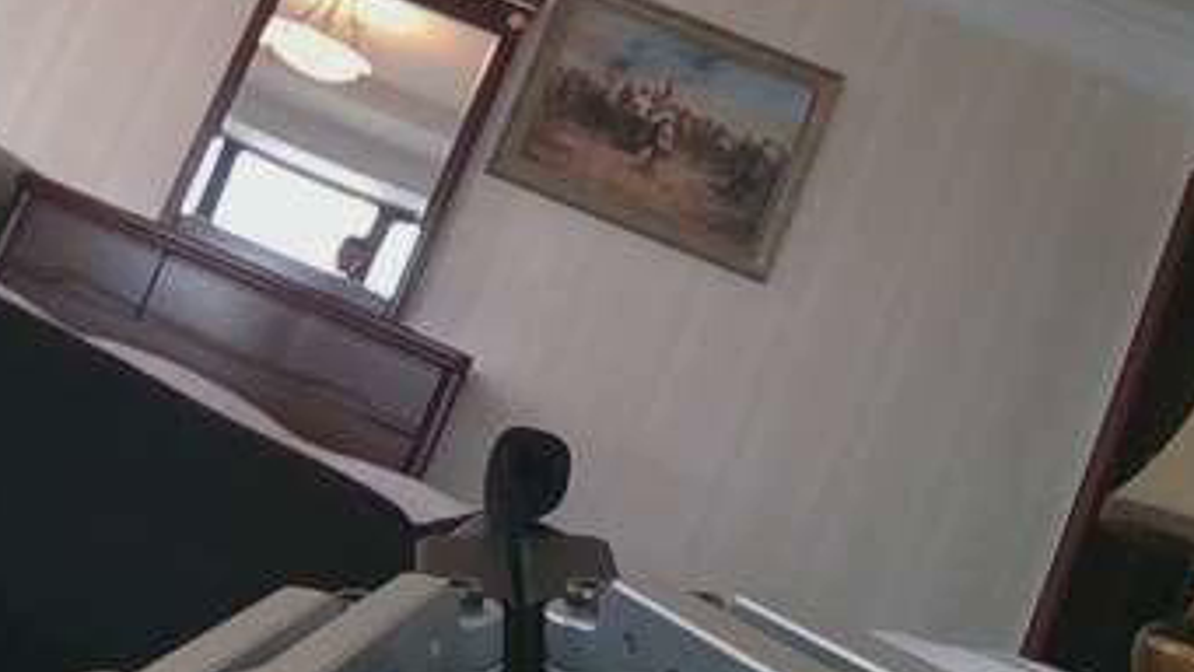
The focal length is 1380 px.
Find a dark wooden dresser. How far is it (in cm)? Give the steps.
Location: (358, 383)
Endpoints: (2, 232), (443, 420)
Apparent size = sqrt((443 - 2)^2 + (420 - 232)^2) = 479 px
Actual size ≈ 113.6 cm
Distance = focal length * actual size / apparent size = 1380 * 113.6 / 479 = 327.3 cm
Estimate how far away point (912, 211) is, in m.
3.697
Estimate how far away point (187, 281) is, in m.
3.224
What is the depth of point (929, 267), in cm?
367.3
